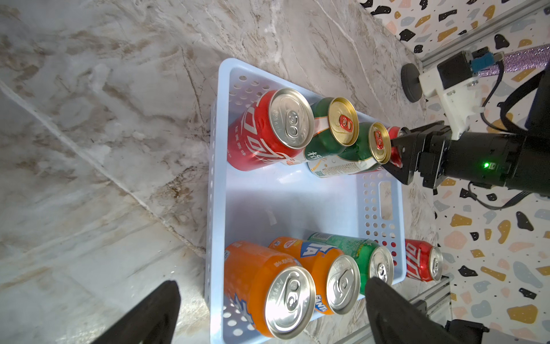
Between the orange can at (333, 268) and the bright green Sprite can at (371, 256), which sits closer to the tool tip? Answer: orange can
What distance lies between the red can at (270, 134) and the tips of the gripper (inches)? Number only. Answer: 4.5
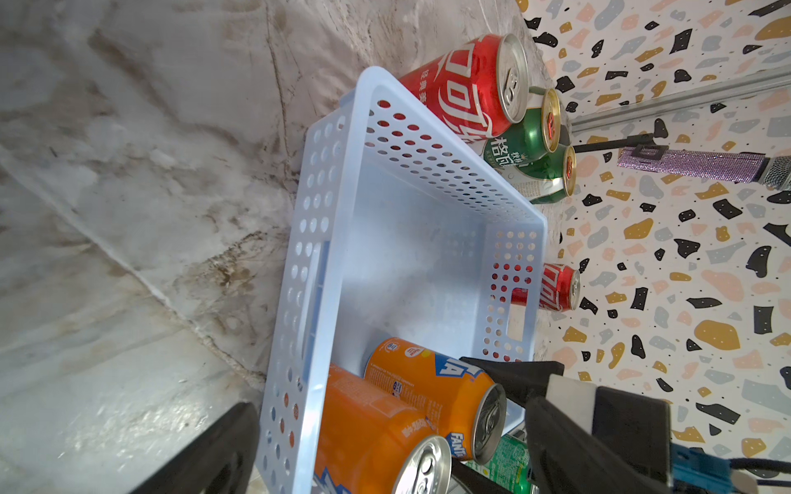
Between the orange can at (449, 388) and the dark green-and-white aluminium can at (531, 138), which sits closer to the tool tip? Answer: orange can
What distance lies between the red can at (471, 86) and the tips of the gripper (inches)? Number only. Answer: 7.5
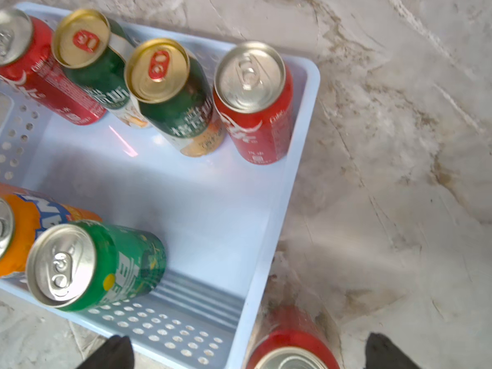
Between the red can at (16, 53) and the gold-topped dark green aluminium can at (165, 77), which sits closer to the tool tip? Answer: gold-topped dark green aluminium can
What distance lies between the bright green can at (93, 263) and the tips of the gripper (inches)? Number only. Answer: 5.9
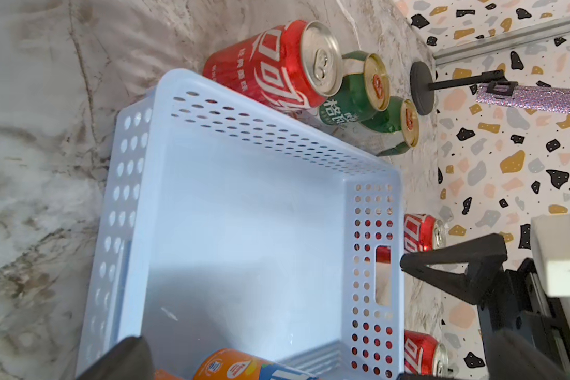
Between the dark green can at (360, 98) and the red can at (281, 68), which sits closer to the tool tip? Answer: red can
